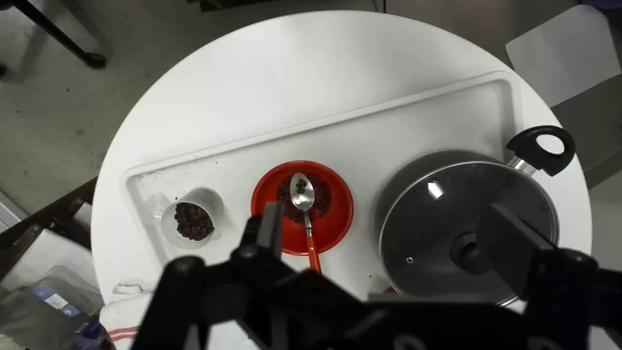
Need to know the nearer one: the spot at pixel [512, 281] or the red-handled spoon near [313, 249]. That's the spot at pixel [512, 281].
